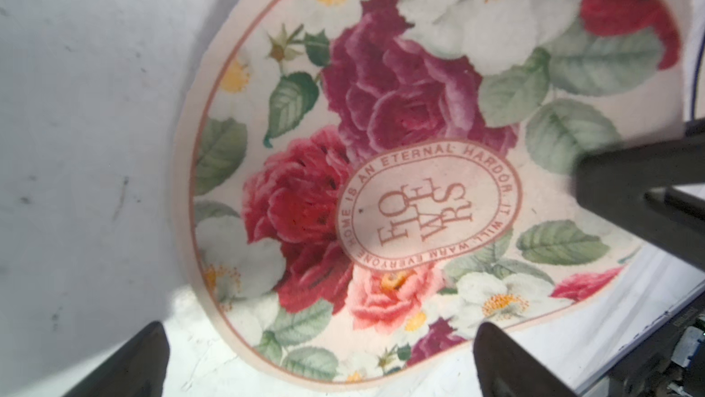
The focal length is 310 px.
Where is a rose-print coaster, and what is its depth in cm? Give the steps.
Position in the image: (451, 44)
Opposite edges: (175, 144), (629, 144)
Apparent size = 629 - 175 = 454 px
Actual size ≈ 14.4 cm
Distance from the camera = focal length · actual size / apparent size = 310 · 14.4 / 454 = 9.8 cm
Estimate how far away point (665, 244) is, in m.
0.09
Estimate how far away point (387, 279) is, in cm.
12.1
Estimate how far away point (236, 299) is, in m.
0.11
